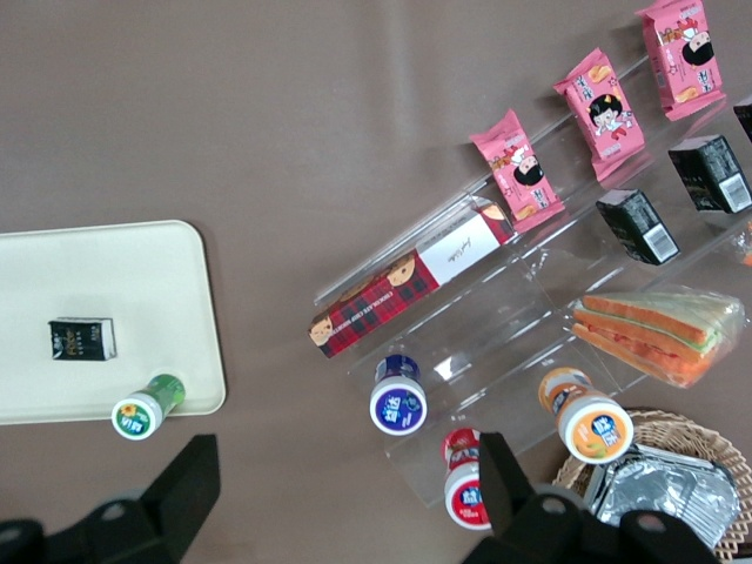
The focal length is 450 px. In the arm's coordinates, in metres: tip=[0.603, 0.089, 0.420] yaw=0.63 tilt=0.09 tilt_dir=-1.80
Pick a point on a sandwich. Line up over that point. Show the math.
Sandwich: pixel (664, 334)
Going straight down, the gripper lands at: (393, 276)
Gap right in the picture ≈ 0.213 m
Gap up in the picture ≈ -0.025 m
Picture right, in the arm's axes = (cos(yaw), sin(yaw)) = (cos(0.63), sin(0.63)) = (0.808, 0.589)
Picture up, in the arm's axes = (-sin(yaw), cos(yaw)) = (-0.589, 0.808)
Move = gap right · picture right + gap up · picture up = 0.213 · (0.808, 0.589) + (-0.025) · (-0.589, 0.808) = (0.187, 0.105) m
Target = tip + move = (0.603, 0.089) + (0.187, 0.105) = (0.790, 0.194) m
Length of the move = √(0.187² + 0.105²) = 0.214 m
Lined up before moving (within 0.02 m)? 0.214 ≥ 0.02, so no
